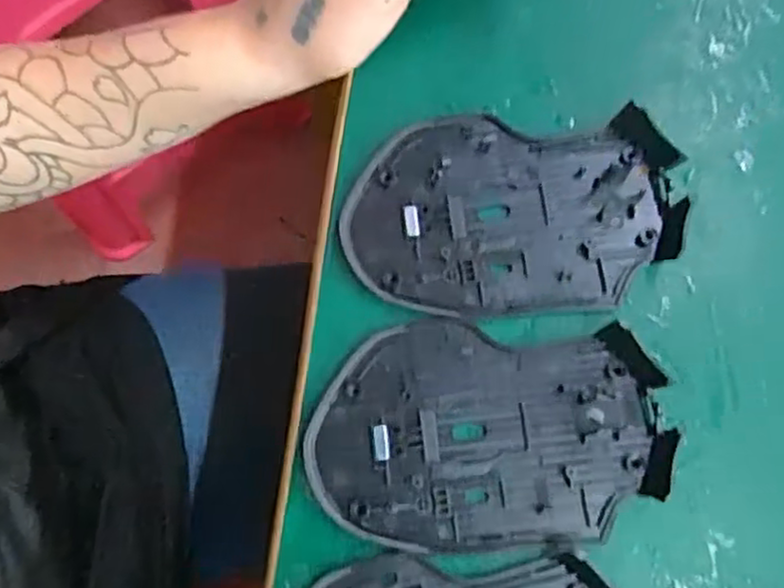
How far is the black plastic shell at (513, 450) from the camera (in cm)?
22.7
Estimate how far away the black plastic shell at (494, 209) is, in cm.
24.5
